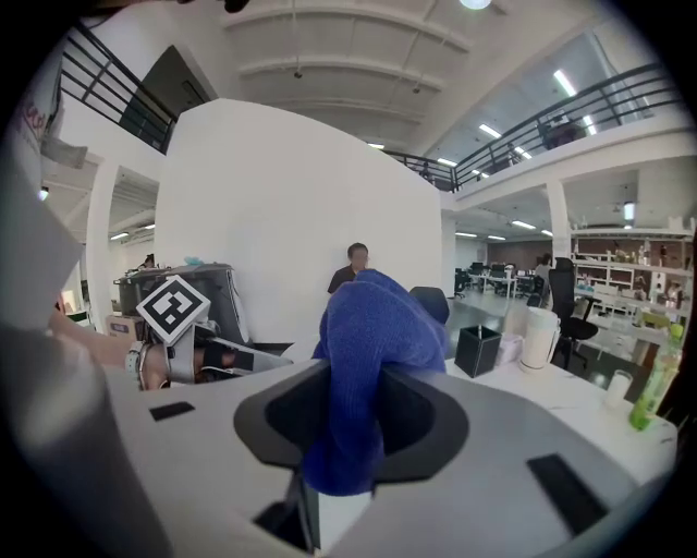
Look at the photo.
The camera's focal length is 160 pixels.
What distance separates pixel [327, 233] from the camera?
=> 1.685 m
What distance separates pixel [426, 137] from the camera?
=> 4.205 m
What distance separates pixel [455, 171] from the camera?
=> 3.543 m
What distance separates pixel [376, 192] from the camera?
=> 1.750 m
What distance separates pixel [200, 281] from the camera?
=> 0.934 m
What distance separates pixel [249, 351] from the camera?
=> 0.156 m
